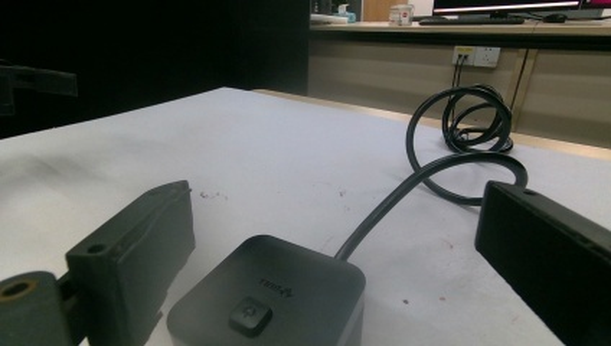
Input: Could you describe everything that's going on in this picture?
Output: A dark, boxy device with a button on top sits on a white table between two black gripper fingers, with a thick black cable looping away behind it. In the background are a wall socket with something plugged in, and a desk with a keyboard, a mouse, a cup and part of a screen.
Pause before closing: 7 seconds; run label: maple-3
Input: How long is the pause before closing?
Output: 7 seconds
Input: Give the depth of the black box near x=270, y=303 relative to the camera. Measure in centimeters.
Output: 11.5
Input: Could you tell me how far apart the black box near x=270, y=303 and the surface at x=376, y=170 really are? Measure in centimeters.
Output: 23.4
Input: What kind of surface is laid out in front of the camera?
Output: It is a white tabletop with a few small dark marks on it.
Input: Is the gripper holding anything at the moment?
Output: No, it looks empty
